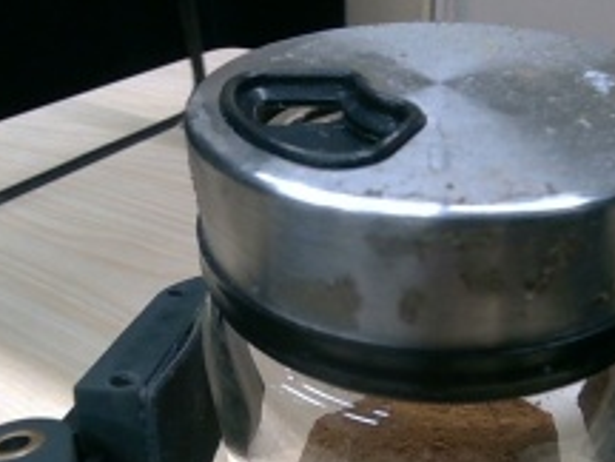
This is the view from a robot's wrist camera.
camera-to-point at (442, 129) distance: 5cm.
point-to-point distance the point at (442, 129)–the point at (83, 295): 27cm.
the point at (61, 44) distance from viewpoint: 123cm.
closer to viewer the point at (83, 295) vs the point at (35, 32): The point at (83, 295).
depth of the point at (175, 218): 35cm.
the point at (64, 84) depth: 125cm.
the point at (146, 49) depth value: 131cm.
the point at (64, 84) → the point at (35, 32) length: 10cm.
